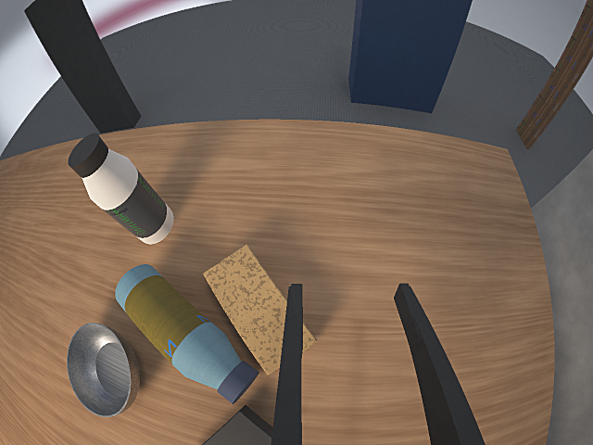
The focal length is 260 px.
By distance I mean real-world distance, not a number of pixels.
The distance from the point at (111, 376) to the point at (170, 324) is 10.7 centimetres.
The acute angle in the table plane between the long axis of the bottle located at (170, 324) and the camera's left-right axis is 35 deg.
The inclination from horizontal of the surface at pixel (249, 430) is 0 deg.
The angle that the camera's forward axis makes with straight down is 27 deg.
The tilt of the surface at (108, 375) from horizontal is 0 deg.
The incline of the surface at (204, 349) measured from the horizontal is 29 deg.
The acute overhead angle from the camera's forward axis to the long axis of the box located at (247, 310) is 31 deg.
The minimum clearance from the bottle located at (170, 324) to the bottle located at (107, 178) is 3.3 centimetres.
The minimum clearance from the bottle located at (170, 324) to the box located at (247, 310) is 0.5 centimetres.
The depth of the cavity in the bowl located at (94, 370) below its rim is 2.6 centimetres.
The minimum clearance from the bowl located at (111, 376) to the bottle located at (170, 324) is 1.9 centimetres.
